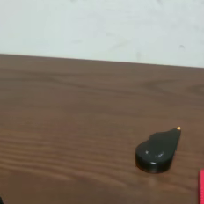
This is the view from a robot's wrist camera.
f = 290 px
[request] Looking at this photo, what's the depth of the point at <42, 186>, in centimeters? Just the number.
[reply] 32.4
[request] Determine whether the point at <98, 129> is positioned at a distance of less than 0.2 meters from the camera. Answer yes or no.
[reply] no
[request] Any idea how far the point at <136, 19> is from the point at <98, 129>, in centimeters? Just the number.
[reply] 26.3
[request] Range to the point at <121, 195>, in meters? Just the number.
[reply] 0.306
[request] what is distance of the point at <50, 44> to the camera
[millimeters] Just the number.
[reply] 634
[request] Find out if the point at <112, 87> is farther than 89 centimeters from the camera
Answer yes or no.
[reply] no
